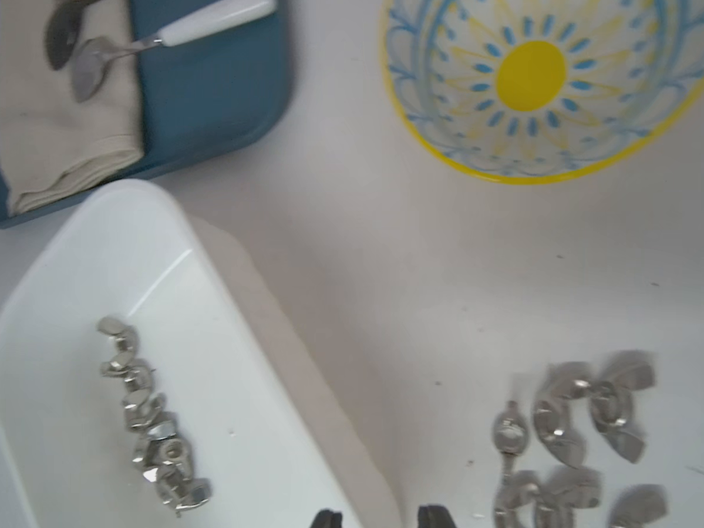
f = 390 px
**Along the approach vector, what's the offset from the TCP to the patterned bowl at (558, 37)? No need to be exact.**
Roughly 15 cm ahead of the tips.

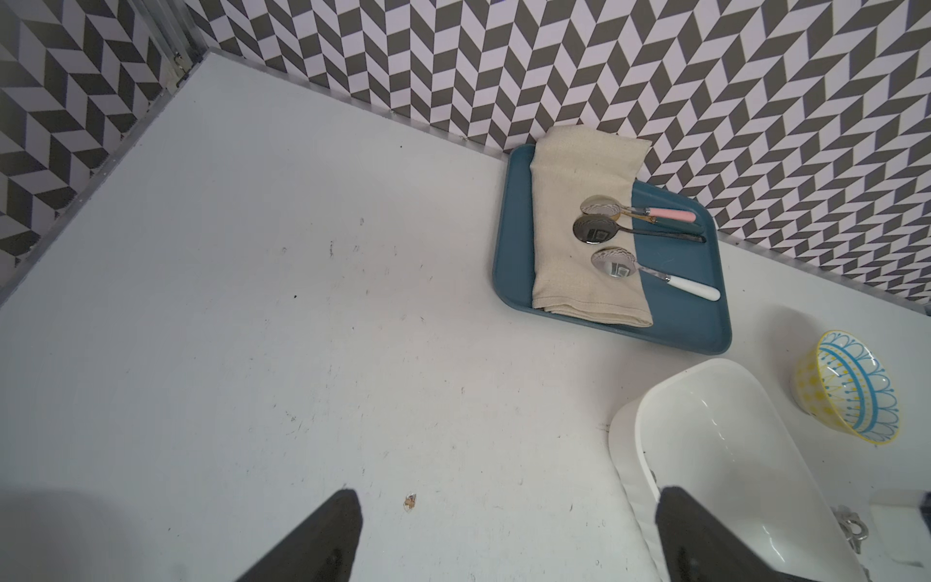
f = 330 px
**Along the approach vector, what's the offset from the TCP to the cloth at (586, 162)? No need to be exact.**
Roughly 39 cm ahead of the tips.

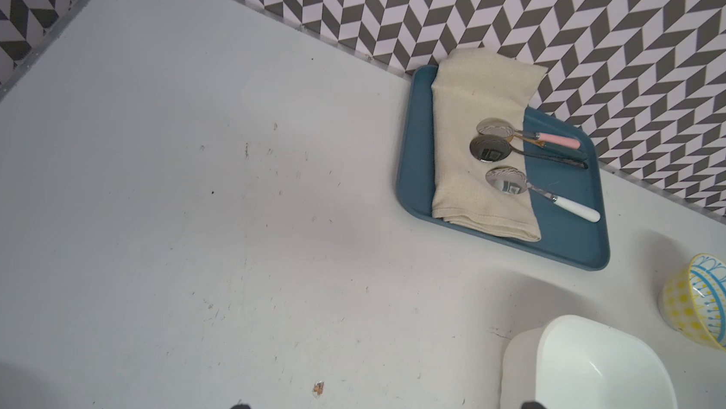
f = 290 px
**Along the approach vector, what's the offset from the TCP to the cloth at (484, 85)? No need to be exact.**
Roughly 38 cm ahead of the tips.

